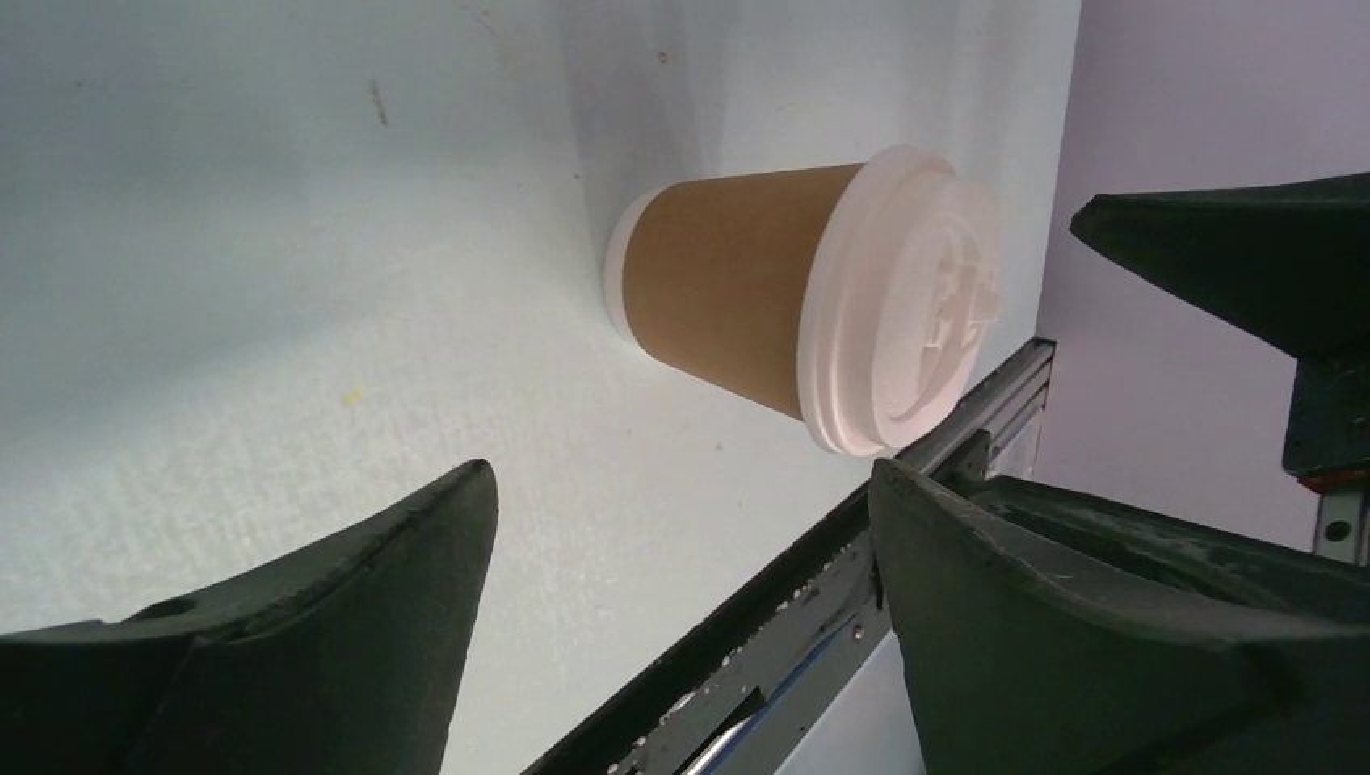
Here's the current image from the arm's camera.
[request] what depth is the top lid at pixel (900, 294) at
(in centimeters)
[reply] Looks like 18.0 centimeters.
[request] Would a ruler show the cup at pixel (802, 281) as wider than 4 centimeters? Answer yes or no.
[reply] Yes.
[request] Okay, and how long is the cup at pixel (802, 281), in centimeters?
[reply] Best guess, 11.4 centimeters.
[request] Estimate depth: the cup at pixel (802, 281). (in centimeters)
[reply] About 17.4 centimeters.
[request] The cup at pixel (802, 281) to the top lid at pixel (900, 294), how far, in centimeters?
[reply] That's roughly 2.8 centimeters.
